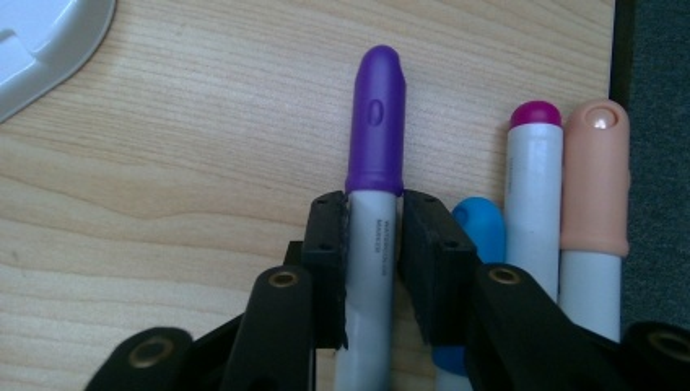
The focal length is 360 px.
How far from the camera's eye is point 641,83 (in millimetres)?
130

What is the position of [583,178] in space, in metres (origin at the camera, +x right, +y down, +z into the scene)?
(0.072, -0.005, 0.105)

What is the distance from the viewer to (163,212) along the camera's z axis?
0.115 meters

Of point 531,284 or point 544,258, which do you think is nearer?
point 531,284

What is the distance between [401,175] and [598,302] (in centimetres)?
6.6

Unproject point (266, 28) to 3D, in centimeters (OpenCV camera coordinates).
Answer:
(-2.8, -6.0, 12.7)

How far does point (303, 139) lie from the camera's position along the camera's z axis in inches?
4.69

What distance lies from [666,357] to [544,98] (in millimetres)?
93

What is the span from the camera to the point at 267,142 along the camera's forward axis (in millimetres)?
119

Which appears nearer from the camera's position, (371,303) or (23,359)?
(371,303)

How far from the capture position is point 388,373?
8.1 centimetres

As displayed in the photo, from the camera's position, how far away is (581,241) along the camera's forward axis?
3.96 inches

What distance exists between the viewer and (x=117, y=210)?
0.115 meters

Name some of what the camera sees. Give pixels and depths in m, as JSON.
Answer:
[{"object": "purple-capped marker", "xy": [375, 163], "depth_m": 0.086}]

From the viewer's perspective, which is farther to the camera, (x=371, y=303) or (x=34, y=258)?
(x=34, y=258)

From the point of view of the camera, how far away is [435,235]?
0.239 ft

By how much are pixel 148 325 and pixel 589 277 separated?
13.0 cm

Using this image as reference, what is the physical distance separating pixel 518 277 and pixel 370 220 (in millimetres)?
34
